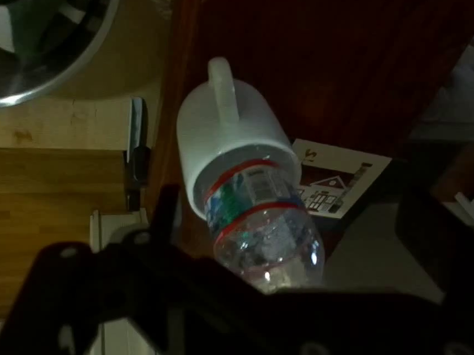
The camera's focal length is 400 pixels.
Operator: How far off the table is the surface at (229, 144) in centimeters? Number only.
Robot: 9.8
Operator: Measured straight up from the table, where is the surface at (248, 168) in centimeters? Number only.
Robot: 11.6
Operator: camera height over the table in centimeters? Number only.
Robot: 29.1
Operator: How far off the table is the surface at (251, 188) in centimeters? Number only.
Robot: 13.2
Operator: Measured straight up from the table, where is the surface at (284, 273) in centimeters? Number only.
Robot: 18.0
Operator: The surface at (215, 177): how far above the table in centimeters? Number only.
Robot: 10.8
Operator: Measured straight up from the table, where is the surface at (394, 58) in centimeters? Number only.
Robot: 0.0
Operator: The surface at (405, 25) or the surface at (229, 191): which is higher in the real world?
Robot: surface at (229, 191)
